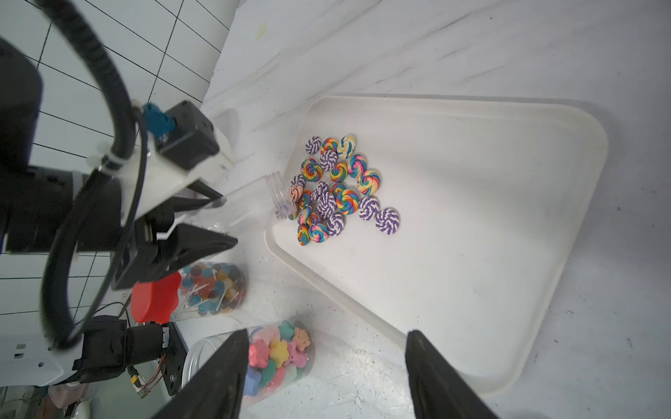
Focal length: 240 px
Operator: How much distance separates the camera from the surface at [435, 267]? Use a full sentence.
Robot: The distance between the camera and the surface at [435, 267] comes out to 218 millimetres.
Operator: Need depth of the surface at [536, 35] from the camera. Use a full sentence.
Robot: The surface at [536, 35] appears at a camera distance of 207 millimetres.
Operator: Guess how far the surface at [90, 175] is from the lens. Use a full sentence.
Robot: From the viewpoint of this photo, the surface at [90, 175] is 143 millimetres away.
Operator: Which of the surface at [190, 251] or the surface at [250, 344] is the shorter distance from the camera? Use a full sentence.
Robot: Of the surface at [190, 251] and the surface at [250, 344], nearest the camera position is the surface at [190, 251].
Operator: How far would I have to move to get from the surface at [90, 175] to the surface at [112, 55] in a straight line? Use a full sentence.
Robot: From the surface at [90, 175] to the surface at [112, 55] it is 557 millimetres.
